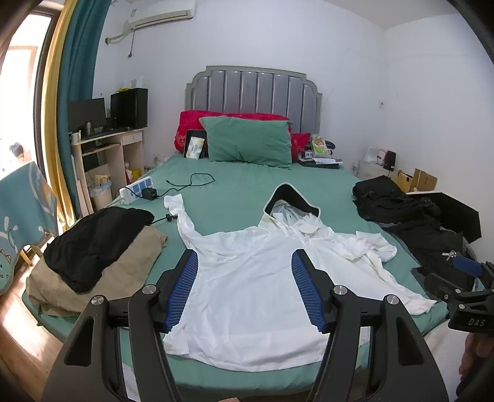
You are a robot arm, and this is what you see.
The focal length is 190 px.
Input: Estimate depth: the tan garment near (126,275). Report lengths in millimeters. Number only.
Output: 326
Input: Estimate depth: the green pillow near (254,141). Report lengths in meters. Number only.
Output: 1.339
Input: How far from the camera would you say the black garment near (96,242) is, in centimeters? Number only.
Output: 35.4
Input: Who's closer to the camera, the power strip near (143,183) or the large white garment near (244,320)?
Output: large white garment
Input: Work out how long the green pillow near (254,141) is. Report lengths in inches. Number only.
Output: 25.1
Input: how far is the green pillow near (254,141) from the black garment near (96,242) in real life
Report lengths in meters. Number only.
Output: 1.201
